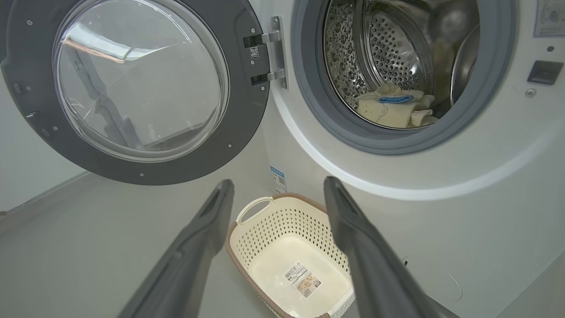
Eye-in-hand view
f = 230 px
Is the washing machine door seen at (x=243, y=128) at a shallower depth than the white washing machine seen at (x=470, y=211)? no
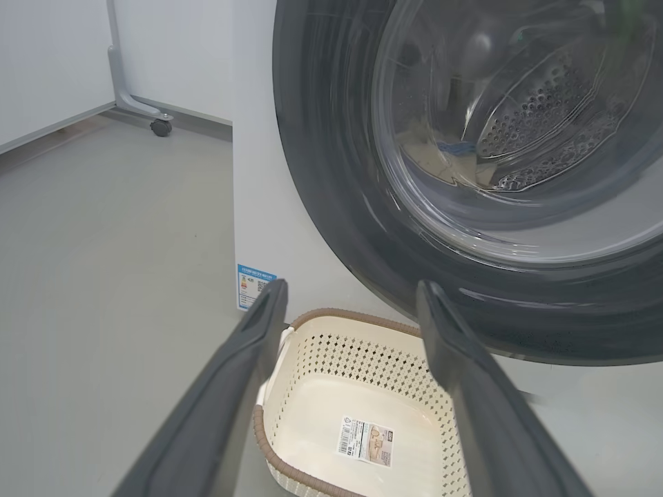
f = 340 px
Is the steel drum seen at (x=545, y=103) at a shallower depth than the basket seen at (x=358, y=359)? yes
